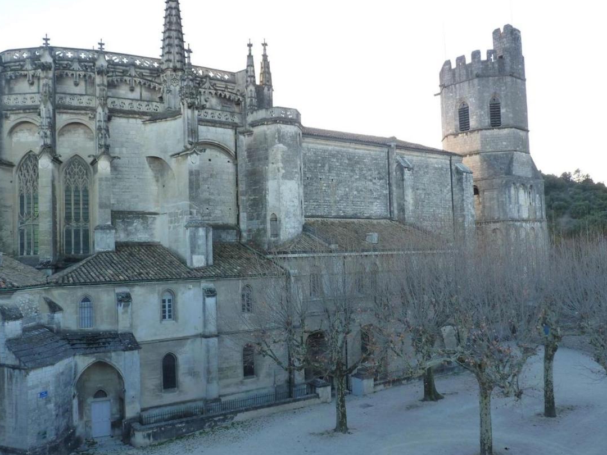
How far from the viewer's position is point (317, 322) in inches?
1056

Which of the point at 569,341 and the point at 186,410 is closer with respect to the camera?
the point at 186,410

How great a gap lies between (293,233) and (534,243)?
12.2 metres

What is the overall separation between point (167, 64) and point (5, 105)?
7.90 metres

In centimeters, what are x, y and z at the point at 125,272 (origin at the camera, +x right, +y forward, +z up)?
(-760, 2248, -191)

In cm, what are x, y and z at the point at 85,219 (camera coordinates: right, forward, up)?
(-1054, 2538, 39)

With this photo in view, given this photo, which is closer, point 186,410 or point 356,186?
point 186,410

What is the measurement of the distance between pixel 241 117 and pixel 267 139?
2696 millimetres

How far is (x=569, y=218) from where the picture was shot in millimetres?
61971

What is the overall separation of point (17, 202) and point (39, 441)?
12.1m

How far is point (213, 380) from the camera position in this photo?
23473 mm

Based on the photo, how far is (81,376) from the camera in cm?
2074

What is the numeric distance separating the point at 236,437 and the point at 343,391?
4.39 meters

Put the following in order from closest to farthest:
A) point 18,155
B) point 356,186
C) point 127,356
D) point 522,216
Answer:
point 127,356 < point 18,155 < point 356,186 < point 522,216

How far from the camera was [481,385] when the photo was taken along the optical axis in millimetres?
16661

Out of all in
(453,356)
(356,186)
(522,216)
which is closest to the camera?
(453,356)

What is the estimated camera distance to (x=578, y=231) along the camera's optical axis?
54.6 meters

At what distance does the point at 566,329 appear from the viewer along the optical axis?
74.3 ft

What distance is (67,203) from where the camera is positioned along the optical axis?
83.2 feet

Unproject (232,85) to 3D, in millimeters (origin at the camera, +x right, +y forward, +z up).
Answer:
(-4188, 31116, 8353)

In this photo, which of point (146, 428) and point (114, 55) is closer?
point (146, 428)

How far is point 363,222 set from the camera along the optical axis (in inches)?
1337

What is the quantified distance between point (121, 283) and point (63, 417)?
553 centimetres
